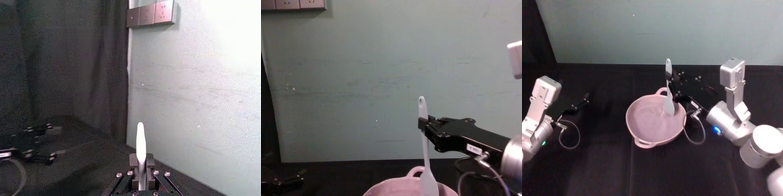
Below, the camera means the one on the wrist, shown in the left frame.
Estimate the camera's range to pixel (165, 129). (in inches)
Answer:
It's roughly 32.6 in from the lens.
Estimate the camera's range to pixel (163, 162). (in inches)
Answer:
It's roughly 33.9 in from the lens.
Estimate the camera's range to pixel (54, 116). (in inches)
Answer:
It's roughly 33.0 in from the lens.
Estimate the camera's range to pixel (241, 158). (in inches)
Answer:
It's roughly 24.4 in from the lens.
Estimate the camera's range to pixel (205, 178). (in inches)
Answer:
It's roughly 28.4 in from the lens.
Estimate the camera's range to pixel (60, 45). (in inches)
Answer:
It's roughly 29.7 in from the lens.
